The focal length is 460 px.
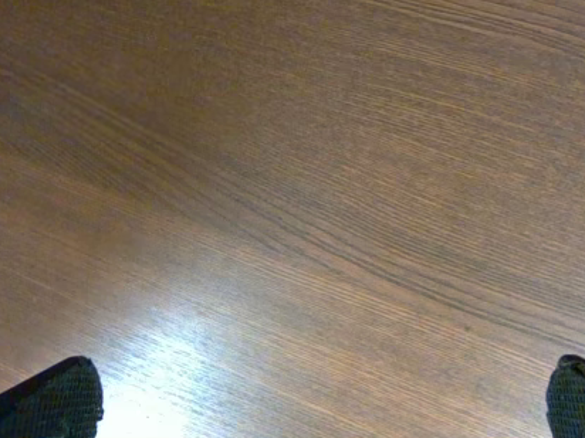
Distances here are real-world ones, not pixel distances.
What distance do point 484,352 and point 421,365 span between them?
0.138ft

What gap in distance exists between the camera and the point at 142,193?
348 mm

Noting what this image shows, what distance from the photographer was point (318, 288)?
1.032 ft

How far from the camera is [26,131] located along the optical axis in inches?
14.73

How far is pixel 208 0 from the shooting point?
1.014 feet

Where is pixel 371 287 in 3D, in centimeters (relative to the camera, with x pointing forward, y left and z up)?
(30.2, -5.2, -4.5)

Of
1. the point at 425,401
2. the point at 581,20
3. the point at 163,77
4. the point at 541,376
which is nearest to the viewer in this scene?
the point at 581,20

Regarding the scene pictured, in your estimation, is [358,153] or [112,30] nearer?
[358,153]

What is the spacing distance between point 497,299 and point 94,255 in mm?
297

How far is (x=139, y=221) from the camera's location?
35.3cm

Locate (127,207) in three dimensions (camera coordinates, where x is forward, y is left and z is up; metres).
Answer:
(0.354, 0.123, 0.009)

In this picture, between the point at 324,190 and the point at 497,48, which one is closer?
the point at 497,48

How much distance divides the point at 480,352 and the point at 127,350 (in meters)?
0.27

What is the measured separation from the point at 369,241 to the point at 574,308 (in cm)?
13.0

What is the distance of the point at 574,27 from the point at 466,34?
0.190ft

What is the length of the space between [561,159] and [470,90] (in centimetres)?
6.6

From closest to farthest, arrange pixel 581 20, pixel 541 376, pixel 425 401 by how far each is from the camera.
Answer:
pixel 581 20, pixel 541 376, pixel 425 401

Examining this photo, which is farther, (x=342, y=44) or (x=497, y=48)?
(x=342, y=44)

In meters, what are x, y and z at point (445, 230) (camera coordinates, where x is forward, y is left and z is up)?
(0.282, -0.096, -0.007)

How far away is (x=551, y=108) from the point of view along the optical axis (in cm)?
25.1

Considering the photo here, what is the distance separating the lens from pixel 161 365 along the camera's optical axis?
36.7cm

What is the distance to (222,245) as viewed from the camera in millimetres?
333

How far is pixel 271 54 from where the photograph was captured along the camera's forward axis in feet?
0.99
